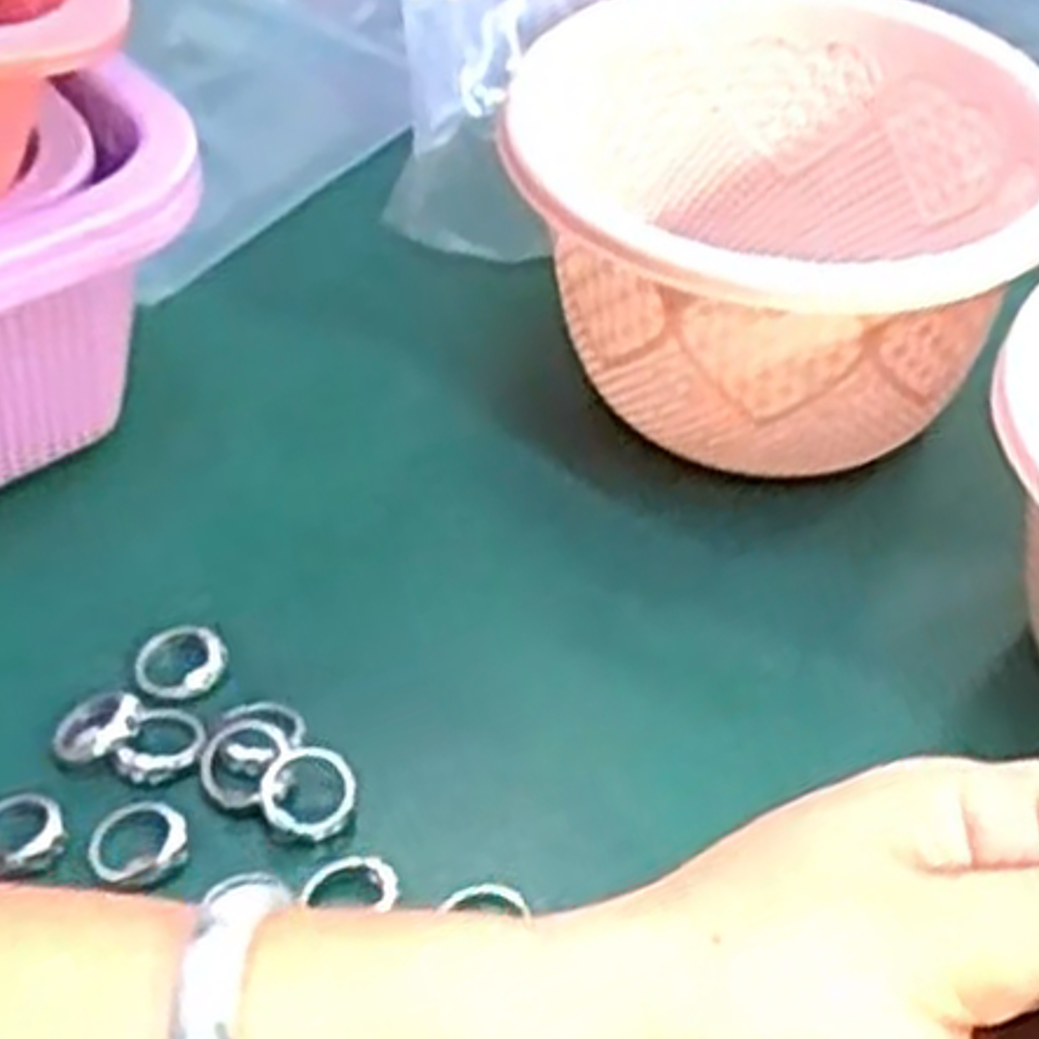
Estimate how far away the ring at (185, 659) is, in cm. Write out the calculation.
Endpoints: (132, 664), (227, 664)
Actual span ≈ 2.3 cm
Span in the image = 227 - 132 = 95 px
Focal length ≈ 1720 px
Distance = focal length × actual span / span in the image = 1720 × 2.3 / 95 = 41.6 cm
